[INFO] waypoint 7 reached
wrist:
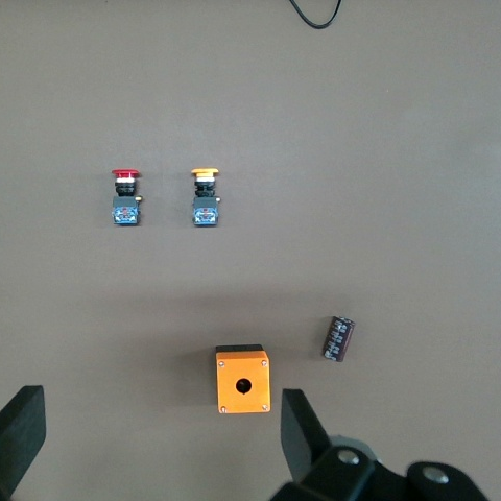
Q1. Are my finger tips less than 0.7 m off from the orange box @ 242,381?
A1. Yes.

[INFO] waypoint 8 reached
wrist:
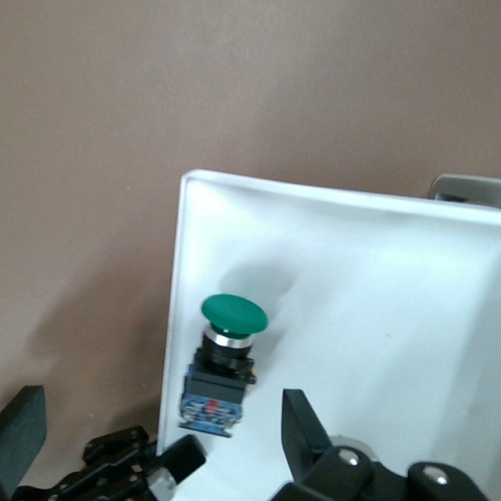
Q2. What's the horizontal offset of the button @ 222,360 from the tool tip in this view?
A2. Right by 0.029 m.

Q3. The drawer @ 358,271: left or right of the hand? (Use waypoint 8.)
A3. Right.

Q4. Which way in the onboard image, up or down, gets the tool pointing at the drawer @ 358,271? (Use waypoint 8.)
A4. Up.

